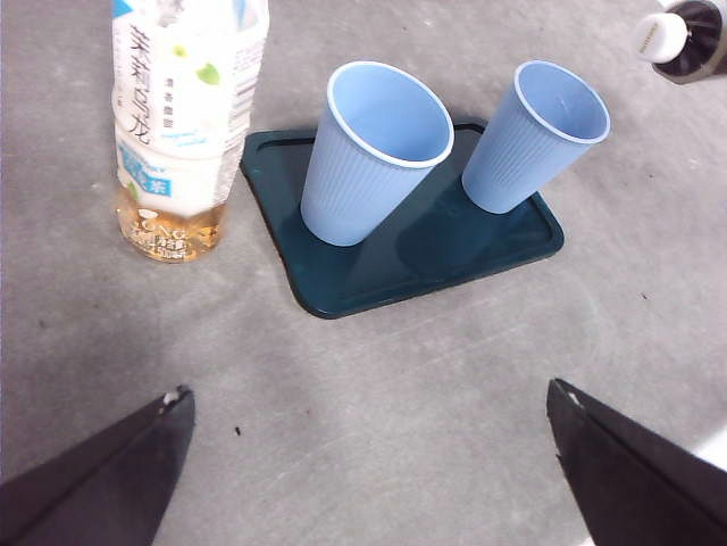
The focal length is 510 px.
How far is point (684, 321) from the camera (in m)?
0.49
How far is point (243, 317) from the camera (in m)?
0.33
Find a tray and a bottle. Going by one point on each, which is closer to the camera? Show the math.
Tray: at (437, 243), depth ≈ 41.9 cm
Bottle: at (187, 56), depth ≈ 20.4 cm
Depths: 20.4 < 41.9
Answer: bottle
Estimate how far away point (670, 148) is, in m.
0.65
